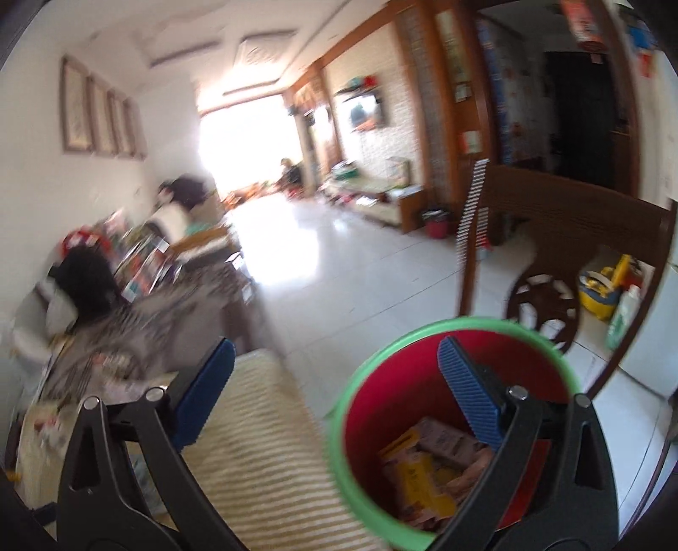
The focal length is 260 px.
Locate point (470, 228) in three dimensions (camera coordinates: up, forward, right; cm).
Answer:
(7.1, 44.2, 25.1)

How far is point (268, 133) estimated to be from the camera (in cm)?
453.7

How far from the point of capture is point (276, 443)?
0.745 ft

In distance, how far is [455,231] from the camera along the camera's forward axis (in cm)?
222.2

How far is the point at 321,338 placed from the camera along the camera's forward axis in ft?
4.80

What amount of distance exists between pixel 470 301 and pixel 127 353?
741mm

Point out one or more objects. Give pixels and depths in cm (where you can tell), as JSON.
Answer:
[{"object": "dark wooden chair", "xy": [564, 221]}, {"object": "tiled floor", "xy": [339, 263], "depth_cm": 224.0}, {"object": "small red bin", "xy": [437, 226], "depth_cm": 219.1}]

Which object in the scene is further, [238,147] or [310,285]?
[238,147]

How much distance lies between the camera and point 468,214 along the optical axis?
0.44m

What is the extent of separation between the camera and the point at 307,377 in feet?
4.00

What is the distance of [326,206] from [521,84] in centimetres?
318.6

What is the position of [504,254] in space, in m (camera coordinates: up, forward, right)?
(0.093, 1.777, 1.331)

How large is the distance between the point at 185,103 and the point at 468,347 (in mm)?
3847

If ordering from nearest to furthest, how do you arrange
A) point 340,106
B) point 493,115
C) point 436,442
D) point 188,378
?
point 188,378, point 436,442, point 493,115, point 340,106

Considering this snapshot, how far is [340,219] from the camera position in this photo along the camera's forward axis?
326.9 centimetres

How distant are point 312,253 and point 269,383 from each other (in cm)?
225.0

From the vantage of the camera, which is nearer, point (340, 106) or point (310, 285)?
point (310, 285)

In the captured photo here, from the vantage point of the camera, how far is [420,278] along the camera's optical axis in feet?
5.83
